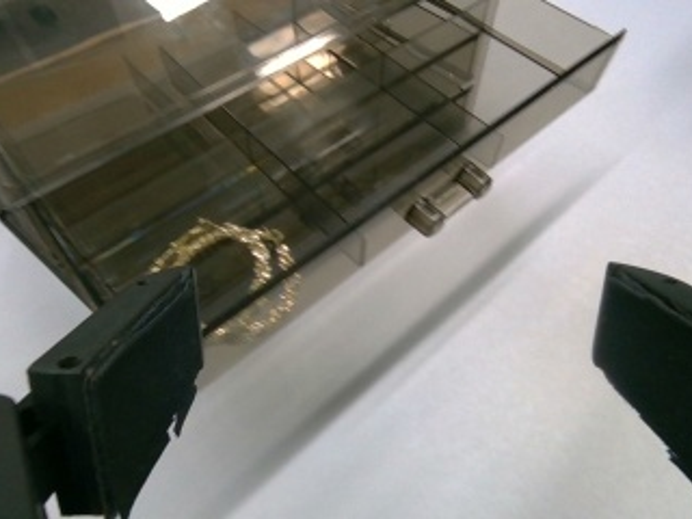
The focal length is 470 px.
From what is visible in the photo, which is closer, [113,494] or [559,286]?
[113,494]

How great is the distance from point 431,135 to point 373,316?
11.7cm

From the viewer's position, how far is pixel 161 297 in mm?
79

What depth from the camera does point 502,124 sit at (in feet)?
0.54

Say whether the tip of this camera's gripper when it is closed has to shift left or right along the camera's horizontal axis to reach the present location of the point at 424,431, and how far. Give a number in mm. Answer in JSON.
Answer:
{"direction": "right", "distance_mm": 24}

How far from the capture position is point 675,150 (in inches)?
11.55

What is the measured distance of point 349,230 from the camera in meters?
0.14

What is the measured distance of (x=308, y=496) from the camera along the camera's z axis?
0.614 ft

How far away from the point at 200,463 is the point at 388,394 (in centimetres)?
8.5

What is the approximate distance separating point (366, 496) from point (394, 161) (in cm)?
17.2

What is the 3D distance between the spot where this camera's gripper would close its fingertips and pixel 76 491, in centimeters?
7.3

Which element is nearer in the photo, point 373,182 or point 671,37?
point 373,182

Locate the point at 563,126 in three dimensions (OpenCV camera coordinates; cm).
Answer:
(14.3, -8.7, 30.6)

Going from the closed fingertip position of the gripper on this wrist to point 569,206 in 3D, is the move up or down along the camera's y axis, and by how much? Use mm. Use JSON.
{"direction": "up", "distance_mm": 38}

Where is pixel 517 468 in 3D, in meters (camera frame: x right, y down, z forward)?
(0.071, 0.086, 0.192)

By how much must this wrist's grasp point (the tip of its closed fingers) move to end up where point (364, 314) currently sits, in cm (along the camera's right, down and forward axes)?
(-0.1, 2.0, 11.8)

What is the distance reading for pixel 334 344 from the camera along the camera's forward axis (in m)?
0.22

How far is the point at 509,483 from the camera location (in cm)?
18.9

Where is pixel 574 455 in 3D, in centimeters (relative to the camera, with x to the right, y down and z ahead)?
(9.6, 8.2, 19.5)

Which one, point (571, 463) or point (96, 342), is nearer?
point (96, 342)

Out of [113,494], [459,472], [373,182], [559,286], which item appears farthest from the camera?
[373,182]

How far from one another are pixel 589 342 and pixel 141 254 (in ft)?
0.67

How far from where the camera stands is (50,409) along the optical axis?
6.1 cm

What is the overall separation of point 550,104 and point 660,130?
0.558 feet

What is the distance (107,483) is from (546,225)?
0.817 ft

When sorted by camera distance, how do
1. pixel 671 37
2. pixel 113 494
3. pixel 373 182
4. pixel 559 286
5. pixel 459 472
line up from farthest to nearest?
pixel 671 37, pixel 373 182, pixel 559 286, pixel 459 472, pixel 113 494

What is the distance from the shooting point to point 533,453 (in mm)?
195
